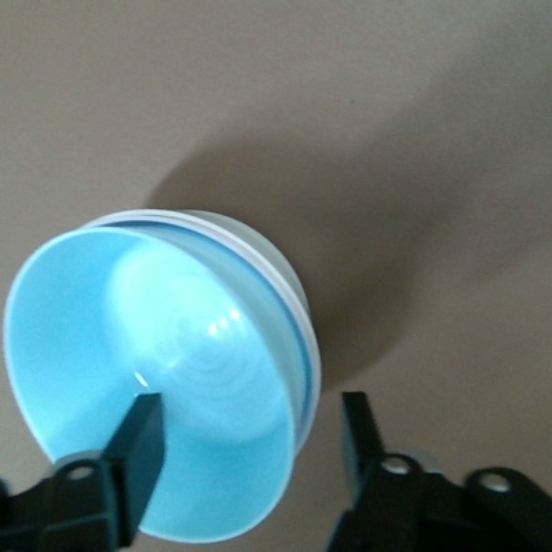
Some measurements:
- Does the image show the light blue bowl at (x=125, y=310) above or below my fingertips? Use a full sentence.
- The light blue bowl at (x=125, y=310) appears above the fingertips in the image.
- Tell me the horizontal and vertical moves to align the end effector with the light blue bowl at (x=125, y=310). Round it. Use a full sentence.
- The end effector points straight at the light blue bowl after shifting 6 cm left and 2 cm up.
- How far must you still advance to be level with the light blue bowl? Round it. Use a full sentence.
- In the gripper's forward direction, the gap from the tips to the light blue bowl measures 6 cm.
